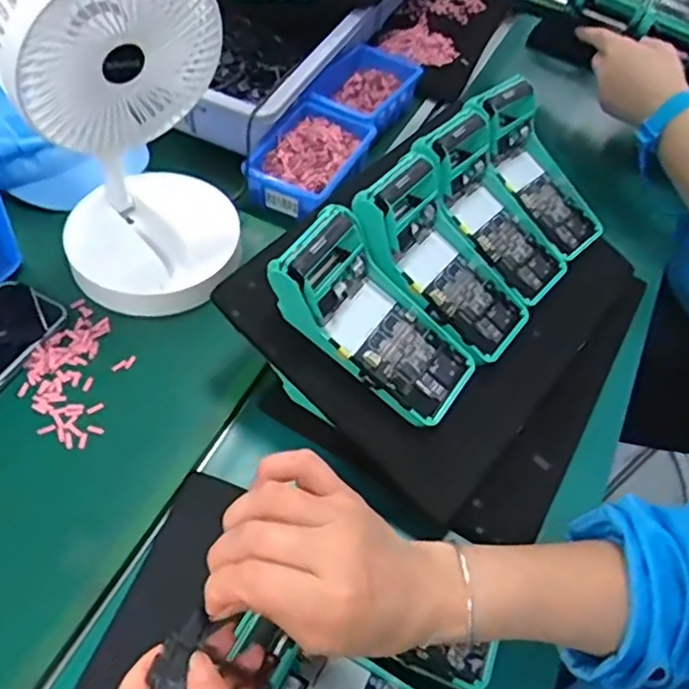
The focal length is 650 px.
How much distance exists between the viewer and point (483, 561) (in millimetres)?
388

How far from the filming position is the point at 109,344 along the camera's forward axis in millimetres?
572

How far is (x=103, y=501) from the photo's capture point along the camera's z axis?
49.4 cm

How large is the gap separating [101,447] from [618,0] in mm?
702

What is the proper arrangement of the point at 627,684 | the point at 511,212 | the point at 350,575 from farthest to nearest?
the point at 511,212 > the point at 627,684 > the point at 350,575

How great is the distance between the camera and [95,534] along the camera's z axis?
0.483 meters

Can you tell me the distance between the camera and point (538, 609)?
15.07 inches

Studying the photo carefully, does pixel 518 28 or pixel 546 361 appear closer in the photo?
pixel 546 361

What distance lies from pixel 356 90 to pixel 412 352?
1.481 feet

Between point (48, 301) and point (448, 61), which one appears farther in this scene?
point (448, 61)

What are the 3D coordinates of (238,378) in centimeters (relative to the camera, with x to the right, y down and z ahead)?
(-9.0, 2.9, 55.4)

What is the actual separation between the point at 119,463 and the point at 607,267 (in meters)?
0.487

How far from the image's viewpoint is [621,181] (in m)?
0.779

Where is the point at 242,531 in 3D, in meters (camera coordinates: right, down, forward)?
(-0.050, 0.092, 0.321)

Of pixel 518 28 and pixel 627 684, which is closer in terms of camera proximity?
pixel 627 684

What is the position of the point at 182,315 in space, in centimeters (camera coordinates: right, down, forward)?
(-14.7, -2.6, 59.3)

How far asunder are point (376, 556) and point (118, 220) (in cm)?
43.3

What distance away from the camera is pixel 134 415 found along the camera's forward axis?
53.0cm

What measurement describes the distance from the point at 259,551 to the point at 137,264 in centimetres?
36.5

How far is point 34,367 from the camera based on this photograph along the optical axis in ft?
1.787

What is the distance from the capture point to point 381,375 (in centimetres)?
49.9

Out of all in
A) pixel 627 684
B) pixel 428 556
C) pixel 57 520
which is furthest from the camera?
pixel 57 520

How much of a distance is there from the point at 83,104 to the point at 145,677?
0.390 m
